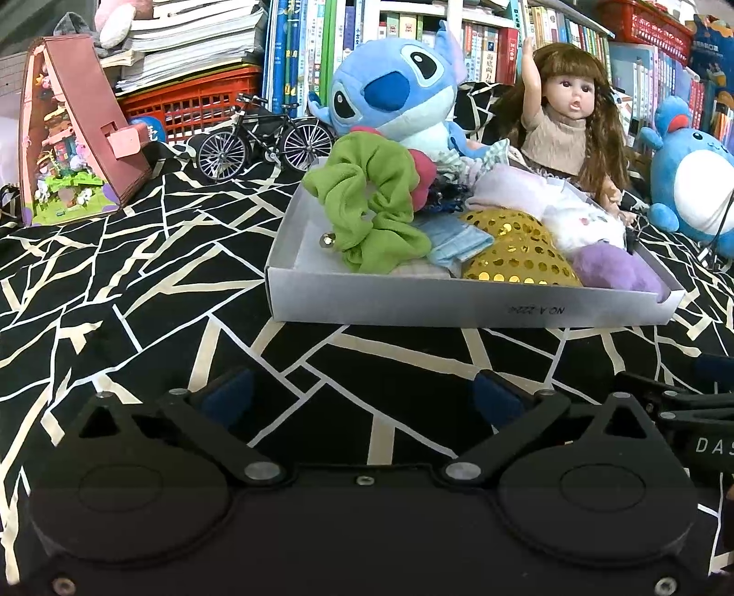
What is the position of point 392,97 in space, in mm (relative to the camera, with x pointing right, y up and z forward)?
(27, 189, 300)

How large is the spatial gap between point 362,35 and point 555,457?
47.7 centimetres

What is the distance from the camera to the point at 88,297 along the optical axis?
189 millimetres

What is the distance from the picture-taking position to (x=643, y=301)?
0.175 meters

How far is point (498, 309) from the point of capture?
0.178 meters

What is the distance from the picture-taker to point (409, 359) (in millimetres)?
169

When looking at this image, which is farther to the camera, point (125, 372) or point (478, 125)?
point (478, 125)

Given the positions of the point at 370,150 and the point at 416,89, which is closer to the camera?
the point at 370,150

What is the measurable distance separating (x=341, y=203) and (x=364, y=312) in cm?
6.1

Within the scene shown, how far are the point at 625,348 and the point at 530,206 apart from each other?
13.5 centimetres

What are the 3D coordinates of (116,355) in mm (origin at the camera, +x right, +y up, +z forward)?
(-139, -38, 152)

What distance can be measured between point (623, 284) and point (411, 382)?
0.159 metres

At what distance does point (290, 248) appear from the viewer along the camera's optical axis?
0.212m

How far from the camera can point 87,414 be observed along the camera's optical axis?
6.4 centimetres

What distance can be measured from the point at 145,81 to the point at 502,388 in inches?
19.84

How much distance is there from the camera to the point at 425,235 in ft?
0.696

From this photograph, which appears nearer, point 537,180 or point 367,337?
point 367,337

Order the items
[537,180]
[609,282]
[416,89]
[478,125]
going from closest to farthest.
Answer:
[609,282] → [537,180] → [416,89] → [478,125]

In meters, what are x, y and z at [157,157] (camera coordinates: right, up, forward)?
(-0.286, 0.181, 0.384)

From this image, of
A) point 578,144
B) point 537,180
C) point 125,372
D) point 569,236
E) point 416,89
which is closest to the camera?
point 125,372

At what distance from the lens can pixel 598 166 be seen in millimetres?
349

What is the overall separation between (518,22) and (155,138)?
22.46 inches

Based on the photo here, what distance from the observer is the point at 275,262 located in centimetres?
18.2
